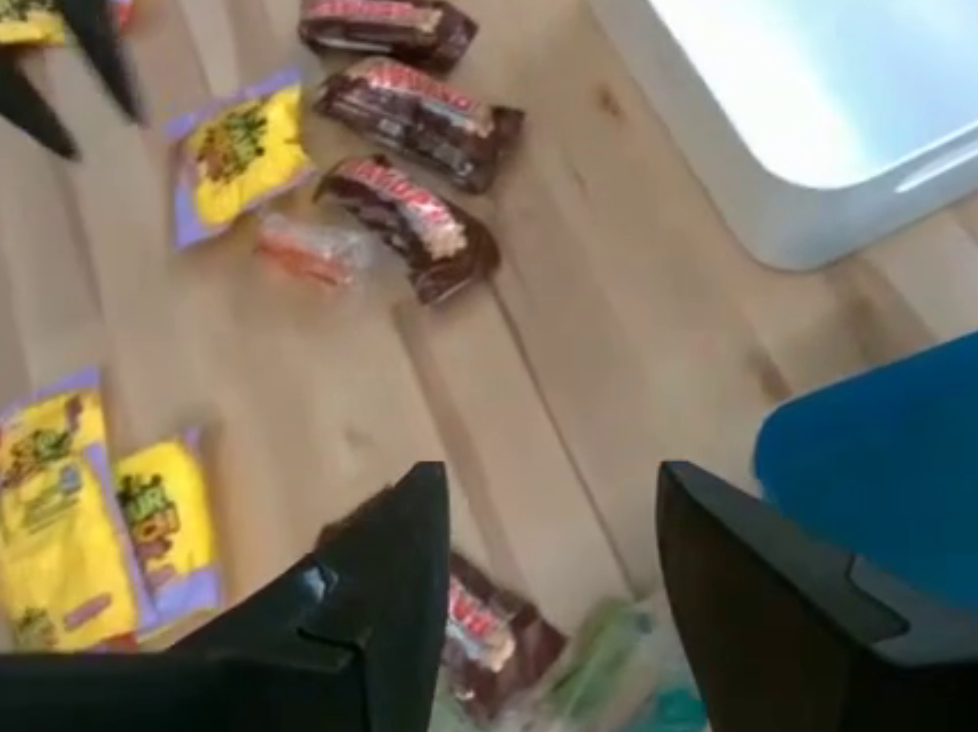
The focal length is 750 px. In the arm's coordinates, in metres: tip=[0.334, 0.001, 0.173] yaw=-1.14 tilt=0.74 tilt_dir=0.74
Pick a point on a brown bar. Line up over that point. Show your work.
Brown bar: at (494, 632)
Where the gripper would land: (663, 580)
Gap right in the image ≈ -0.060 m
Gap up in the image ≈ -0.018 m
Image right, in the arm's axes = (cos(yaw), sin(yaw)) = (cos(-1.14), sin(-1.14)) = (0.418, -0.909)
Image up, in the arm's axes = (-sin(yaw), cos(yaw)) = (0.909, 0.418)
Move = gap right · image right + gap up · image up = -0.060 · (0.418, -0.909) + (-0.018) · (0.909, 0.418) = (-0.041, 0.047) m
Target = tip + move = (0.334, 0.001) + (-0.041, 0.047) = (0.293, 0.048) m
Length of the move = √((-0.041)² + 0.047²) = 0.062 m
Already lined up (within 0.02 m)? 0.062 ≥ 0.02, so no
